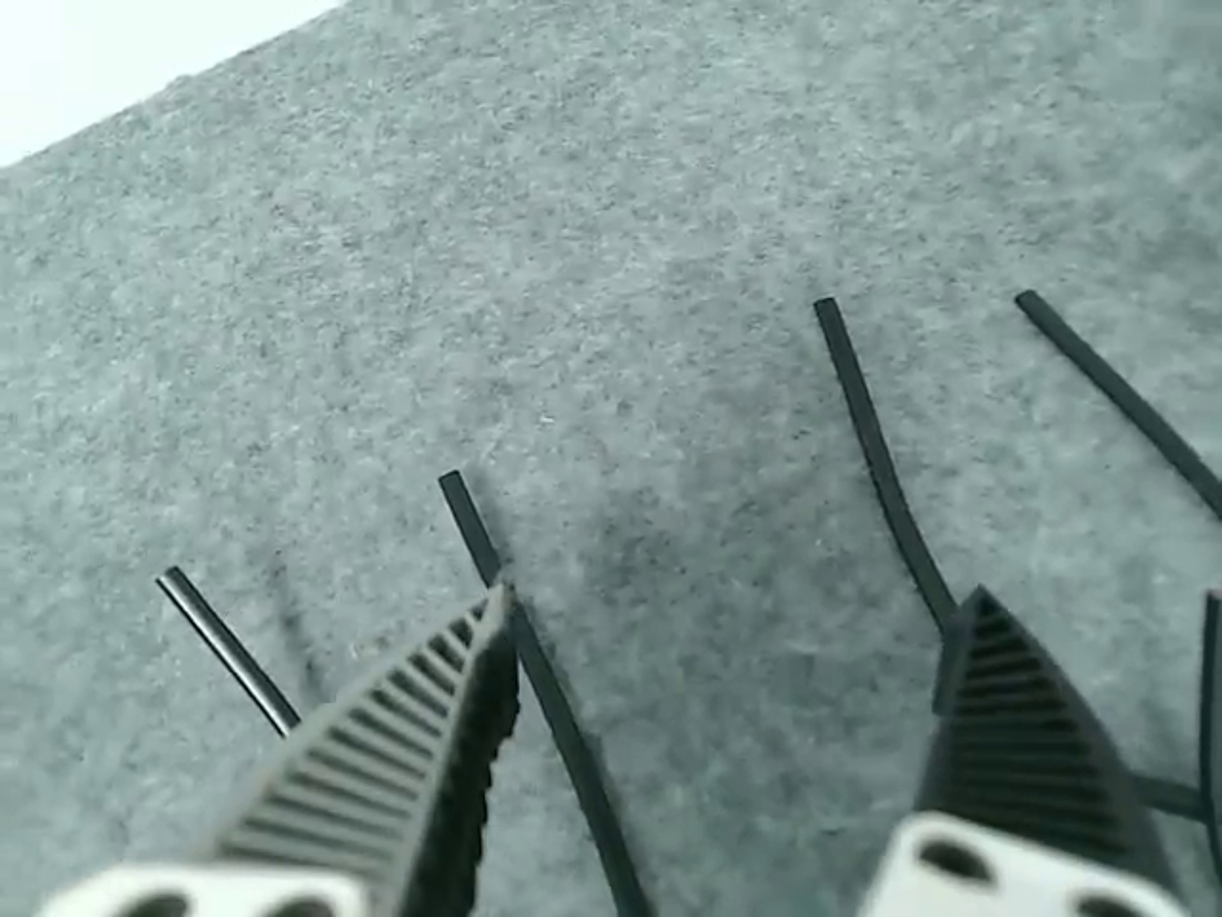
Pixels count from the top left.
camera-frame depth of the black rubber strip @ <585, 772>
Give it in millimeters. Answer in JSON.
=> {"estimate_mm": 179}
